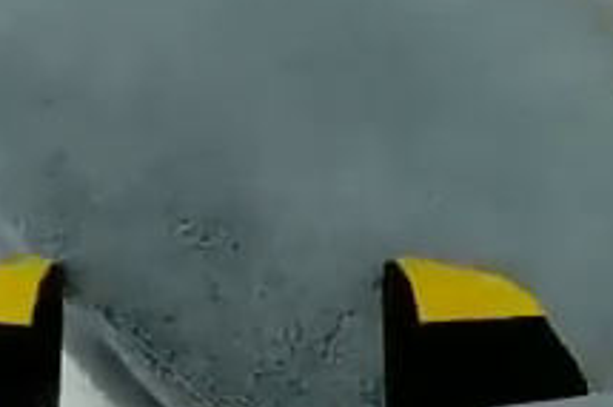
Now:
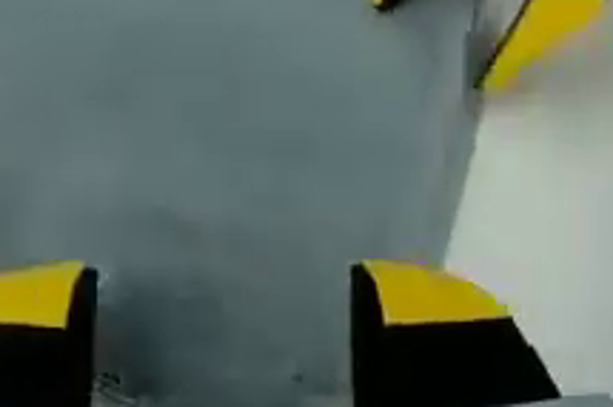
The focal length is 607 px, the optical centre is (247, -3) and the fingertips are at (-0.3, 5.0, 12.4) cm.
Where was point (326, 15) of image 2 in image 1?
[581, 65]
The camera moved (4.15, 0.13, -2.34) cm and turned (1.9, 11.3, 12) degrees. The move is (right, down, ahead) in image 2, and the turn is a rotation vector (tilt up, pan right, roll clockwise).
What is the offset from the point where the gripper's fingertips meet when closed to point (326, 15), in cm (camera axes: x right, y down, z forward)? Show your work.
Match in image 1: (581, 65)
Lens distortion: too large to triangulate
Depth: about 20.7 cm
Right of the camera = (x - centre x) * depth / focal length = (326 - 247) * 20.7 / 607 = 2.7 cm
Down from the camera = (y - centre y) * depth / focal length = (15 - (-3)) * 20.7 / 607 = 0.6 cm
Offset = (right, down, depth) - fingertips = (2.7, 0.6, 20.7) - (-0.3, 5.0, 12.4) = (3.0, -4.4, 8.3) cm
Between the fingers? no
